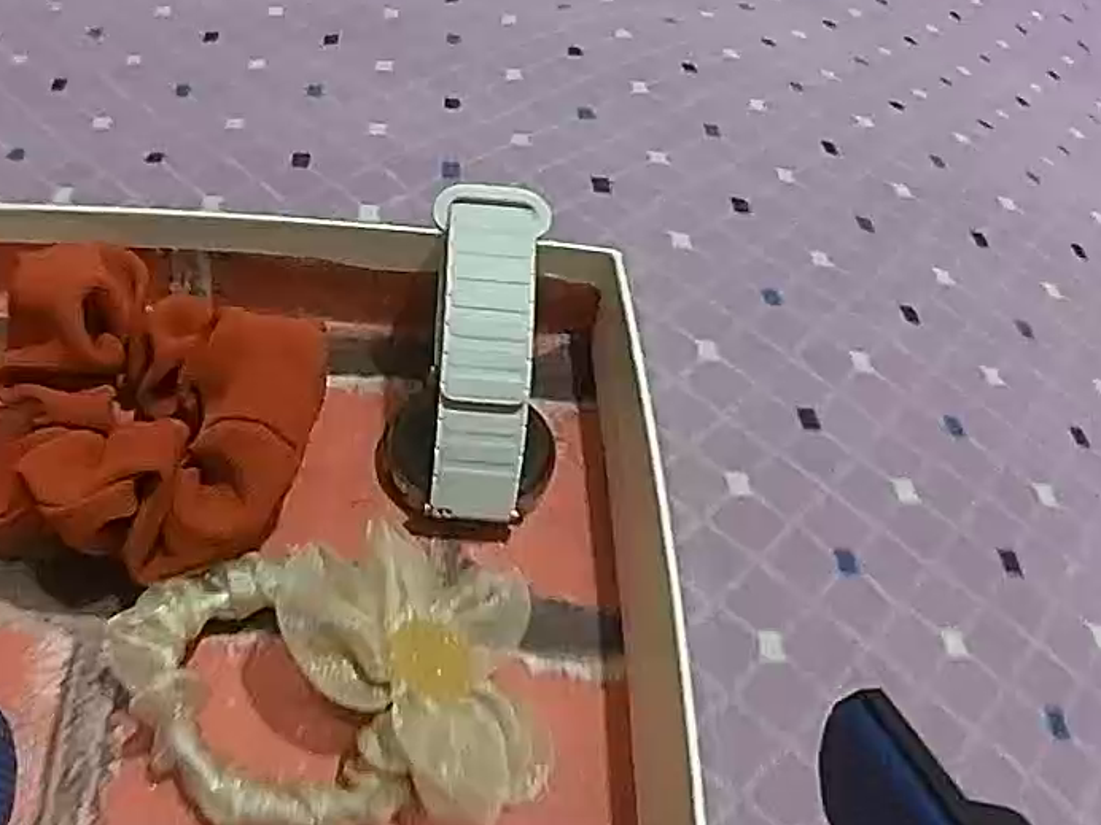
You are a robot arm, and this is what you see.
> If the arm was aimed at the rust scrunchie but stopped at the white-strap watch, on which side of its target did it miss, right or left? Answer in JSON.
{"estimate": "right"}
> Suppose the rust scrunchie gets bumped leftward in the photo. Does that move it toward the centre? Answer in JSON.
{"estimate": "no"}
